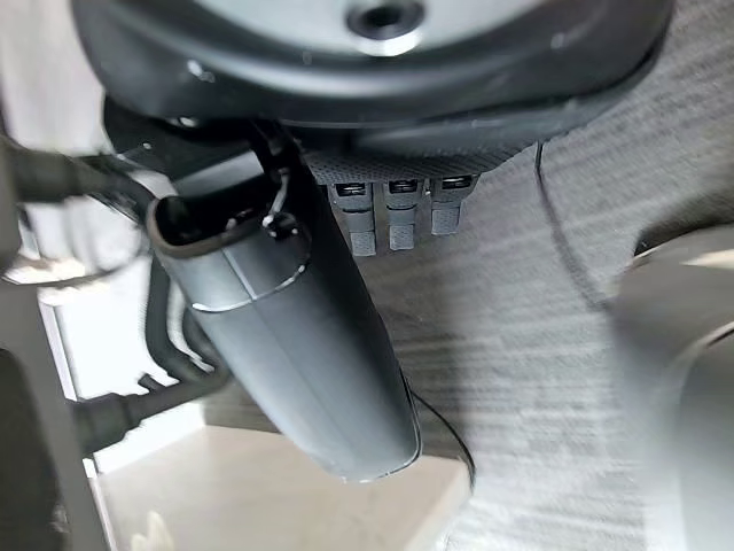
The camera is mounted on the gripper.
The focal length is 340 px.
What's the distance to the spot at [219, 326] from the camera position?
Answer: 0.070 m
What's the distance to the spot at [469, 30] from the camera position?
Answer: 0.042 m
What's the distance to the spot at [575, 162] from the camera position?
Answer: 0.530 m
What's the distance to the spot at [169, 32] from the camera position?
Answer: 0.042 m
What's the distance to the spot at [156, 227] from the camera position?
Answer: 0.065 m
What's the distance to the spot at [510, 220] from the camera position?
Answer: 0.597 m
